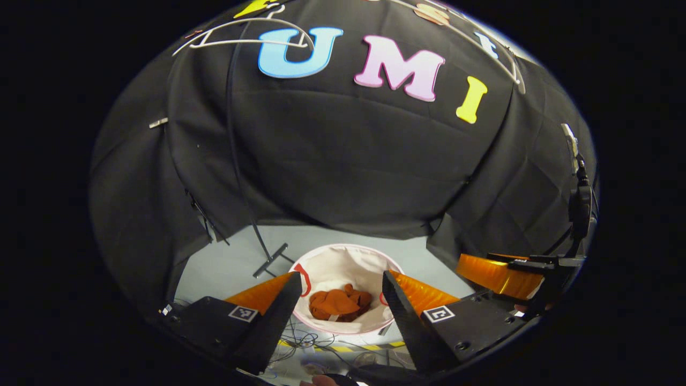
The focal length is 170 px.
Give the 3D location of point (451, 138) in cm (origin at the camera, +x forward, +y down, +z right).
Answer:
(63.3, -29.6, 50.4)

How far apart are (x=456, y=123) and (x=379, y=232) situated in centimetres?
90.3

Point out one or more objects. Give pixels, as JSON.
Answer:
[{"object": "yellow-black tape strip", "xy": [353, 348]}, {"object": "round white fabric laundry hamper", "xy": [343, 260]}, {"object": "crumpled rust-orange cloth garment", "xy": [340, 304]}, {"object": "bare white wire hanger", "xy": [244, 35]}]

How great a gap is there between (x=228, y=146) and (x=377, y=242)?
1.128 meters

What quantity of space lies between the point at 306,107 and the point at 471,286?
1734mm

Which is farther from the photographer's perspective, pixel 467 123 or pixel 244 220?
pixel 244 220

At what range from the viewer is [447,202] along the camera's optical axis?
3.173ft

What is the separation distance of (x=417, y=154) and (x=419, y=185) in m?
0.221

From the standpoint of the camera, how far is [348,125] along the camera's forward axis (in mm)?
594

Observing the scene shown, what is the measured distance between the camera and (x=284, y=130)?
1.932ft

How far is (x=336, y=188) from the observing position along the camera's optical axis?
32.71 inches

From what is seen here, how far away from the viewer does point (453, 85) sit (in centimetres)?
44.3

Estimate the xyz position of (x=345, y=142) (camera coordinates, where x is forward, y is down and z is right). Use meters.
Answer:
(0.645, -0.236, 0.014)

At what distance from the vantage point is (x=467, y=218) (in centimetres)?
86.1

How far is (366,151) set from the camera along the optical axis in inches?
26.84

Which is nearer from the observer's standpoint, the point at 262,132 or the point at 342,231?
the point at 262,132

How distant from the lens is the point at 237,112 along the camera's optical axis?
504 millimetres

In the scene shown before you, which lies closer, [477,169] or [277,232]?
[477,169]
